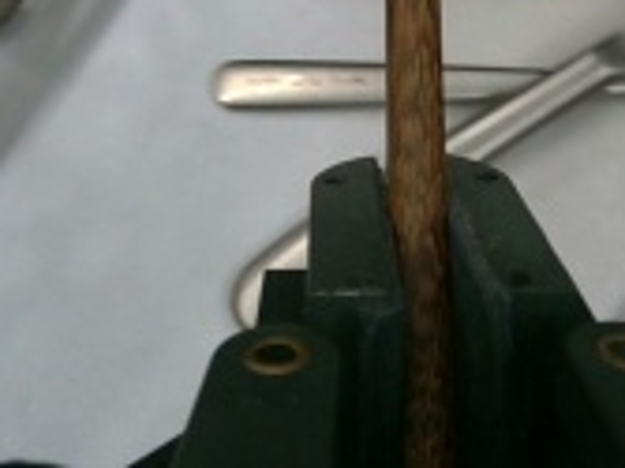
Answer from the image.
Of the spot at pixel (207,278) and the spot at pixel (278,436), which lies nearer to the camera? spot at pixel (278,436)
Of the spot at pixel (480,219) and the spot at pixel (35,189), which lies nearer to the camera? spot at pixel (480,219)
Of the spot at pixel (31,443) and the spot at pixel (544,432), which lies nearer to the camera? spot at pixel (544,432)
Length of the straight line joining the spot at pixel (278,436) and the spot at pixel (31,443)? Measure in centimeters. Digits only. 14.9
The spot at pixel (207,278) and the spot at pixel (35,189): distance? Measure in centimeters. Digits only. 4.9
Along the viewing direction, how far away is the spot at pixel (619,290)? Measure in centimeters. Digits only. 19.6
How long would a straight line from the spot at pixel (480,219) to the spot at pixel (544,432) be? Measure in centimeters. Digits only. 2.5
